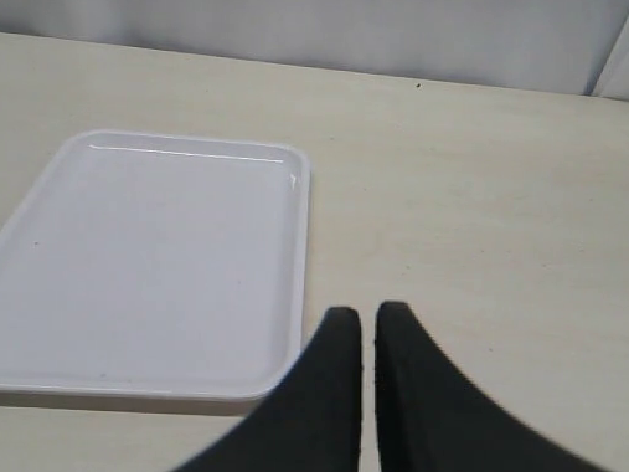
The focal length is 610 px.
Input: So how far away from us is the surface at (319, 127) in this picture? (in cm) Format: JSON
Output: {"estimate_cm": 60.2}
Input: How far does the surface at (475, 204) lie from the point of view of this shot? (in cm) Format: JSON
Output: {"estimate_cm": 51.3}
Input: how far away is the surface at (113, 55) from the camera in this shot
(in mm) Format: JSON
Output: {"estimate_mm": 696}
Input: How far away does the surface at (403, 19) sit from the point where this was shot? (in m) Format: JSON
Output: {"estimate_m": 0.690}
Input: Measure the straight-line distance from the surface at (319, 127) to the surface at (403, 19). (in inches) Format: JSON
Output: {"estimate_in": 7.6}
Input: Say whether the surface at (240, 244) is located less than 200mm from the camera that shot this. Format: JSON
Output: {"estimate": false}
